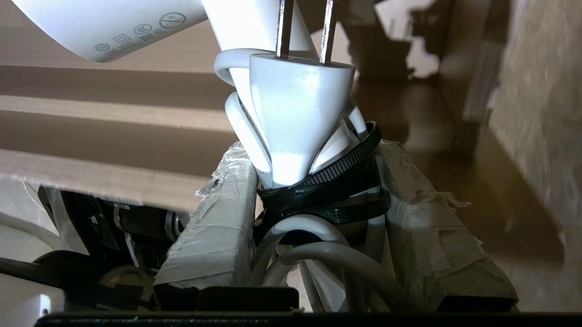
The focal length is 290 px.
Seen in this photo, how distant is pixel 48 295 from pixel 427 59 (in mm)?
555

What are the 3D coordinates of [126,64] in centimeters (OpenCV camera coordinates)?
(-22.7, -13.6, 39.6)

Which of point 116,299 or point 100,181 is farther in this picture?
point 116,299

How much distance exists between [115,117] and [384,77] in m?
0.280

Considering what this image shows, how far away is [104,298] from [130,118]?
292 millimetres

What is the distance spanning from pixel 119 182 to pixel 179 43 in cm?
21.6

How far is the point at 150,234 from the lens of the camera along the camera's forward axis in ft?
2.128

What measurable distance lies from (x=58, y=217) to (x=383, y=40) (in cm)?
75.9

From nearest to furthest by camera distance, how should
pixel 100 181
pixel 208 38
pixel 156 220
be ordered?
pixel 100 181, pixel 208 38, pixel 156 220

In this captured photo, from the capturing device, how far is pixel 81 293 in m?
0.413

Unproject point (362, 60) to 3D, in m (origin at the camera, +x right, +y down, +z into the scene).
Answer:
(0.073, -0.110, 0.309)

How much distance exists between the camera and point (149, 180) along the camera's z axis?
8.07 inches

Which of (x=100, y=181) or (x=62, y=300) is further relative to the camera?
(x=62, y=300)

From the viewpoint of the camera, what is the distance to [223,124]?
260mm

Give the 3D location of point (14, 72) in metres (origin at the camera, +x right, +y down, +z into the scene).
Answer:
(-0.407, -0.133, 0.424)

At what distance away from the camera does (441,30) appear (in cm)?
27.8

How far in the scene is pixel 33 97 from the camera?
0.312m

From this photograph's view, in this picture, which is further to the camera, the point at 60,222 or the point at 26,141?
the point at 60,222

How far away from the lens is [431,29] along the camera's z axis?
0.916 ft

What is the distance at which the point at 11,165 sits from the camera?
0.238 meters

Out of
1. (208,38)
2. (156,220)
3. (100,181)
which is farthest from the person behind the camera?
(156,220)

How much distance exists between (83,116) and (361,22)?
11.74 inches

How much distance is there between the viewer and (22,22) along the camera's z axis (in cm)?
41.7
